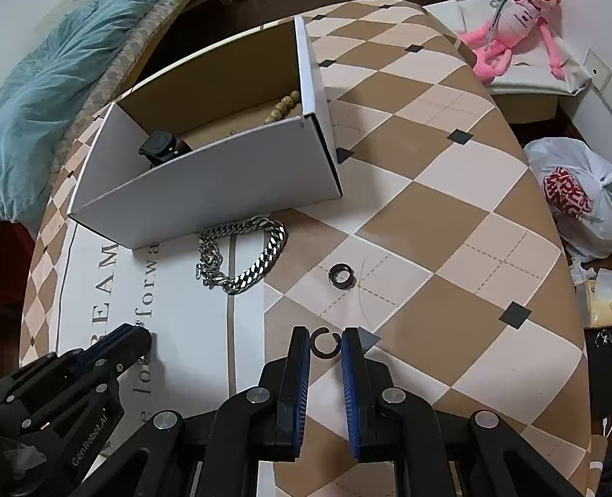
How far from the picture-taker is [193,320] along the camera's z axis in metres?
0.18

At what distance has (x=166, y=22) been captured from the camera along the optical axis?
0.80 m

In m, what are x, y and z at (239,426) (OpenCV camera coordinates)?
(-0.017, 0.044, 0.065)

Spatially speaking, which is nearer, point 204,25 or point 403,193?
point 403,193

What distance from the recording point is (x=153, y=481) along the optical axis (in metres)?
0.04

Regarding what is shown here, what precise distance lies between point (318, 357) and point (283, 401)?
0.259ft

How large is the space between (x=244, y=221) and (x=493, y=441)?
0.593 feet

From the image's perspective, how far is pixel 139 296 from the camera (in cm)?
20.7

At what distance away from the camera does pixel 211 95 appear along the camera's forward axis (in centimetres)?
22.9

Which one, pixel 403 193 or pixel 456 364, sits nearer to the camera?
pixel 456 364

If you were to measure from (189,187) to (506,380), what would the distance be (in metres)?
0.20

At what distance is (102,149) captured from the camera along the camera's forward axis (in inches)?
7.79

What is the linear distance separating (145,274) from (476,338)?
0.23m

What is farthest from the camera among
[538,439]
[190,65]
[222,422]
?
[190,65]

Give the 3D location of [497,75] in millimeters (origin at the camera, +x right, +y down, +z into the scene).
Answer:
(402, -379, 477)

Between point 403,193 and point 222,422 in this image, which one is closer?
point 222,422

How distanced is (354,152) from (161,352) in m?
0.19

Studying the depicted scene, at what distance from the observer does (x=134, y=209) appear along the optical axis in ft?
0.56

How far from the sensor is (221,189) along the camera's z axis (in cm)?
16.6

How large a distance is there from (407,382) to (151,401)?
16.7 centimetres

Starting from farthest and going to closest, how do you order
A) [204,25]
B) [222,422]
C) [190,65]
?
[204,25], [190,65], [222,422]

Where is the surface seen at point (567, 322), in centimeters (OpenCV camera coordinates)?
(14.0, 3.9, 11.5)

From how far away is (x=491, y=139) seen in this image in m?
0.17
